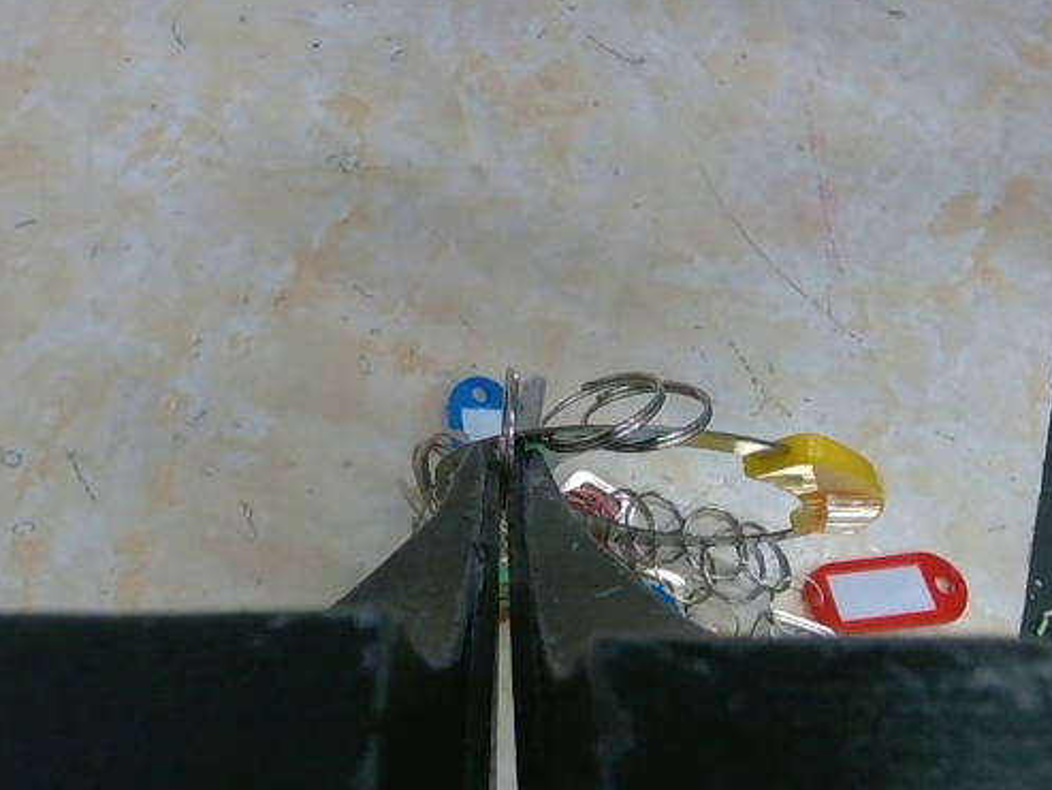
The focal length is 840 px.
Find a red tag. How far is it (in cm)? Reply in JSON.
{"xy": [893, 592], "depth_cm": 25.2}
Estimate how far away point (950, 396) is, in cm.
28.1
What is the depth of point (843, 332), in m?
0.290
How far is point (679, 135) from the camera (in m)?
0.327
